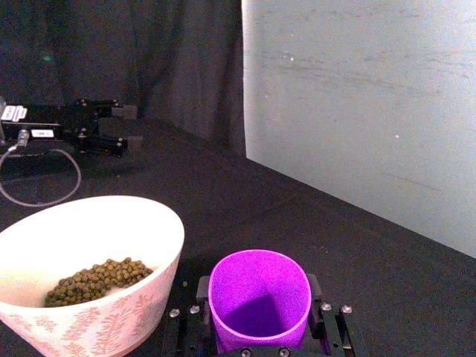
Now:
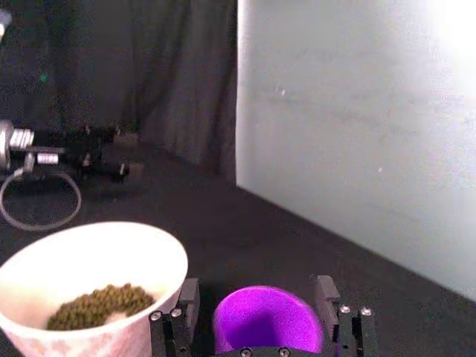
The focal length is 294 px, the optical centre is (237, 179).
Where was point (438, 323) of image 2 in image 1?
[458, 294]
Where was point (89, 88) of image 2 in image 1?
[90, 65]
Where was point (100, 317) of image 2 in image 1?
[99, 292]
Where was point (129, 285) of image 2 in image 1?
[128, 259]
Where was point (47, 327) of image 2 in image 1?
[44, 304]
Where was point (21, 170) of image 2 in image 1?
[15, 146]
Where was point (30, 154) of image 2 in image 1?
[23, 129]
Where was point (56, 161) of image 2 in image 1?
[51, 136]
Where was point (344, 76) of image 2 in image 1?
[357, 37]
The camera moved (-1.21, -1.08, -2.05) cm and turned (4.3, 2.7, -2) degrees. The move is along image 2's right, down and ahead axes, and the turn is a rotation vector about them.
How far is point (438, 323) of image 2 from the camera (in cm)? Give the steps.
In image 1: (458, 294)
Lens distortion: small
With the camera's turn undone = (458, 294) rotated by (-4.3, -2.7, 2) degrees = (439, 323)
Parallax in x = 439 - 438 = 1 px, too small to triangulate
Depth by eye: about 30.0 cm
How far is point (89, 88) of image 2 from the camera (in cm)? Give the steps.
In image 1: (90, 65)
Lens distortion: small
With the camera's turn undone = (90, 65) rotated by (-4.3, -2.7, 2) degrees = (80, 82)
Parallax in x = 80 - 89 = -9 px, too small to triangulate
Depth by eye: about 76.9 cm
